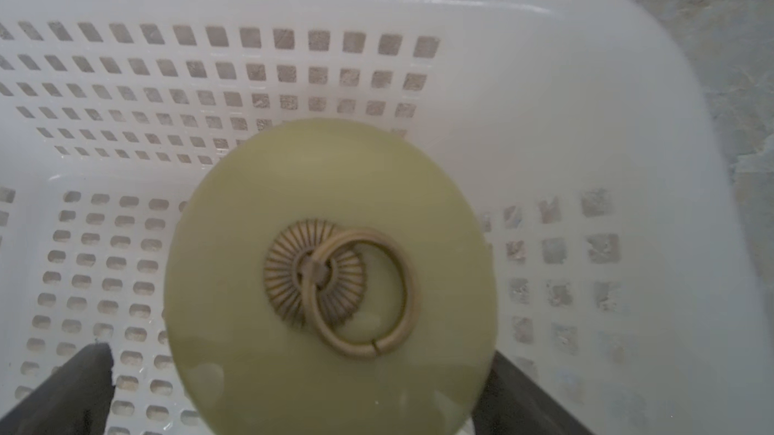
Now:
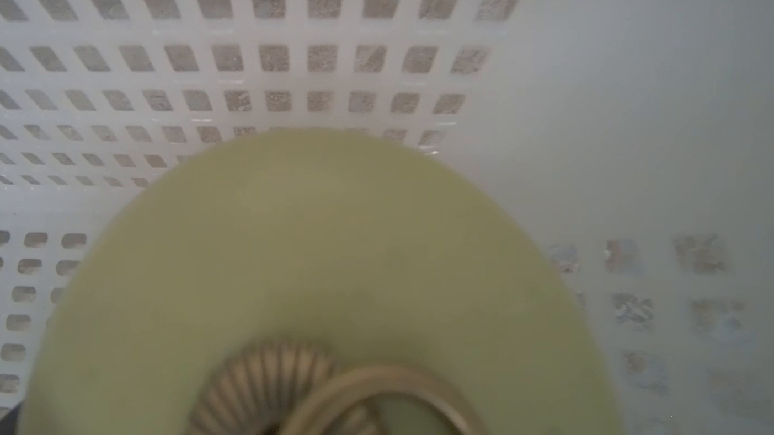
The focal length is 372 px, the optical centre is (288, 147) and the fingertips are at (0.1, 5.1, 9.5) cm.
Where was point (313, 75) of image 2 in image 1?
[312, 85]
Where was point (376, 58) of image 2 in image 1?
[355, 78]
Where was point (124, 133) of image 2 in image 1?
[179, 120]
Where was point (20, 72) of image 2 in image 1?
[118, 74]
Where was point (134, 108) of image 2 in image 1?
[189, 102]
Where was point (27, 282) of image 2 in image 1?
[93, 230]
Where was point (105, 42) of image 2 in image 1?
[178, 58]
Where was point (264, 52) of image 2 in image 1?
[280, 69]
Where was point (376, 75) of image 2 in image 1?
[354, 88]
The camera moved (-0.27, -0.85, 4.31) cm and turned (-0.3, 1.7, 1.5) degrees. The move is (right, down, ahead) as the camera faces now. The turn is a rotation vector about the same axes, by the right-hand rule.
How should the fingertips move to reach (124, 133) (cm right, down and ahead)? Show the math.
In image 1: (179, 120)
Lens distortion: small
Without the rotation = (179, 120) rotated by (0.3, -1.7, -1.5) degrees = (166, 121)
Disparity in x = 166 - 124 = 42 px
Pixels from centre = 166 - 288 = -122 px
Depth = (focal length × move right - pixels from centre × move ahead) / disparity = (372 × (-0.27) - (-122) × 4.31) / 42 = (-100.44 - (-525.82)) / 42 = 425.38 / 42 = 10.1 cm
Right of the camera = (x - centre x) × depth / focal length = (124 - 288) × 10.1 / 372 = -4.5 cm
Down from the camera = (y - centre y) × depth / focal length = (133 - 147) × 10.1 / 372 = -0.4 cm
From the fingertips = (right, down, depth) - fingertips = (-4.5, -0.4, 10.1) - (0.1, 5.1, 9.5) = (-4.6, -5.5, 0.6) cm
Between the fingers? no
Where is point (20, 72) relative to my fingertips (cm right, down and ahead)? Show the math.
In image 1: (118, 74)
Lens distortion: small
Without the rotation = (118, 74) rotated by (0.3, -1.7, -1.5) degrees = (102, 76)
Disparity in x = 102 - 20 = 82 px
Pixels from centre = 102 - 288 = -186 px
Depth = (focal length × move right - pixels from centre × move ahead) / disparity = (372 × (-0.27) - (-186) × 4.31) / 82 = (-100.44 - (-801.66)) / 82 = 701.22 / 82 = 8.6 cm
Right of the camera = (x - centre x) × depth / focal length = (20 - 288) × 8.6 / 372 = -6.2 cm
Down from the camera = (y - centre y) × depth / focal length = (72 - 147) × 8.6 / 372 = -1.7 cm
From the fingertips = (right, down, depth) - fingertips = (-6.2, -1.7, 8.6) - (0.1, 5.1, 9.5) = (-6.3, -6.8, -0.9) cm
Between the fingers? no
